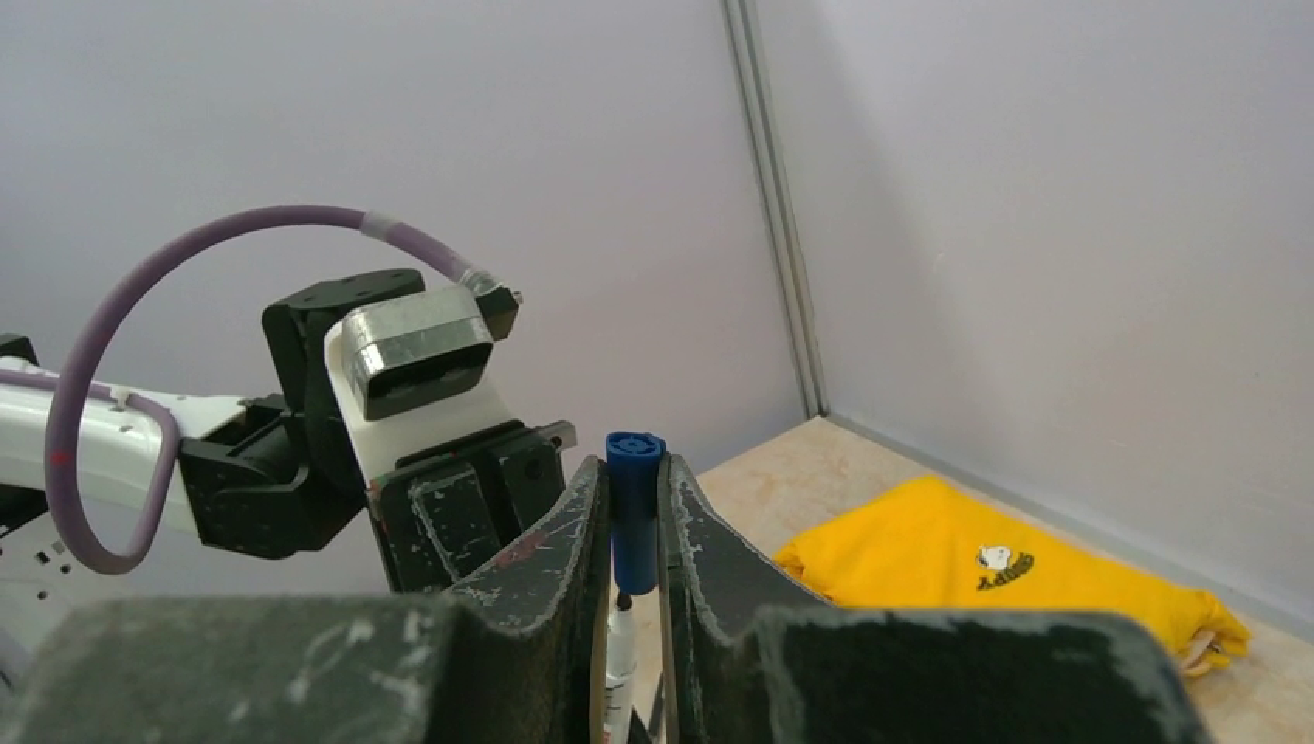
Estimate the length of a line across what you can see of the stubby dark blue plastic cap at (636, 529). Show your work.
True size ≈ 3.4 cm
Edge pixels: (636, 434), (636, 594)
Size in the image = 594 − 434 = 160 px
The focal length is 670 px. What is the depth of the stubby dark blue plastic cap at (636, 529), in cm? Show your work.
Depth = focal length × true size / size in the image = 670 × 3.4 / 160 = 14.2 cm
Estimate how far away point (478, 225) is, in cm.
78.4
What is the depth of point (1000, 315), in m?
0.681
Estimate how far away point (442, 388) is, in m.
0.232
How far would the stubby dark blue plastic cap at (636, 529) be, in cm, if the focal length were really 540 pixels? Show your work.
Depth = focal length × true size / size in the image = 540 × 3.4 / 160 = 11.5 cm
